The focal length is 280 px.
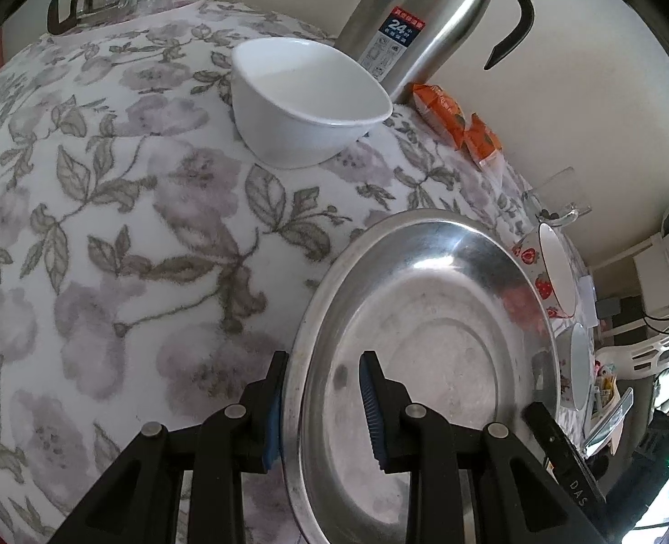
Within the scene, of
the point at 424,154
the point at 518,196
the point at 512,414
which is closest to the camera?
the point at 512,414

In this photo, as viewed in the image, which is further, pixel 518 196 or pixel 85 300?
pixel 518 196

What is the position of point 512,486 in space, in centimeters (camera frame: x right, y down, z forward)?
(4.5, 5.1, 4.2)

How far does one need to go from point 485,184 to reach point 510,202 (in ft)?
0.206

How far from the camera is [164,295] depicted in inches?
5.06

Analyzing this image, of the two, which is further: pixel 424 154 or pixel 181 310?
pixel 424 154

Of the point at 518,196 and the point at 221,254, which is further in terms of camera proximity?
the point at 518,196

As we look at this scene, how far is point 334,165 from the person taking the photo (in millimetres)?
211

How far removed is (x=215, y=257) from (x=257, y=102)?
0.092 meters

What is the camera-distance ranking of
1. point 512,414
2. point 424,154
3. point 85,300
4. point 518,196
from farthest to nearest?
point 518,196
point 424,154
point 512,414
point 85,300

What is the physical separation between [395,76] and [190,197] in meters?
0.260

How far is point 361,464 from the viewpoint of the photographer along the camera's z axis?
0.114 m

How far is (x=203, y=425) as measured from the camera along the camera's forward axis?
0.064 metres

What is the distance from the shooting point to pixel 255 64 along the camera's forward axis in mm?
159

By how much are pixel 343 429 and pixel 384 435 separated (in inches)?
2.22

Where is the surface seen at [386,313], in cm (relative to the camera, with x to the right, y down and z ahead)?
(2.9, 2.3, 15.4)

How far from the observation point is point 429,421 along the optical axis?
69 millimetres

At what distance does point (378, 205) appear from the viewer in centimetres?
21.6

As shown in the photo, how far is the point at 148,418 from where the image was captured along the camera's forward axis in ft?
0.340

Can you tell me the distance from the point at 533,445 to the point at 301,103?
35.7 cm

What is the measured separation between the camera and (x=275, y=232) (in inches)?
6.65

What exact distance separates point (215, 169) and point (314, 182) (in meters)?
0.071

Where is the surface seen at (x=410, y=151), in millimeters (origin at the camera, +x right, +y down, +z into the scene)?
(78, -124, 260)
